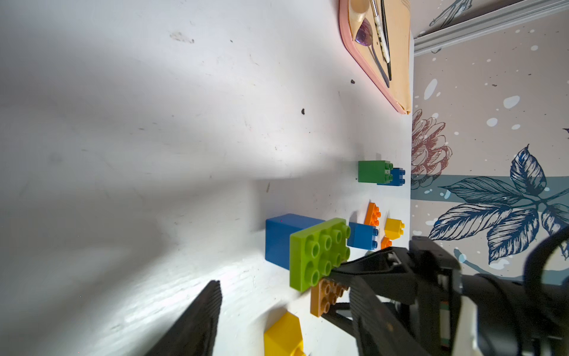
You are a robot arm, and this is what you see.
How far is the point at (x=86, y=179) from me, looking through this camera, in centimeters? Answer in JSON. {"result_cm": 8.3}
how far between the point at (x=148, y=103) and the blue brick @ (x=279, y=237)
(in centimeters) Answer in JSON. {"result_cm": 11.6}
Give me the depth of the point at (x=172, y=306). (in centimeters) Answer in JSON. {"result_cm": 11.0}
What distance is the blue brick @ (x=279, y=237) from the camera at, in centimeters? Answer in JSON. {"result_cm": 15.5}
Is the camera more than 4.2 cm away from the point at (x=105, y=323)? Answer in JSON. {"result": true}
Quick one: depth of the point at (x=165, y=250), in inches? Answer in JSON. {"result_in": 4.2}
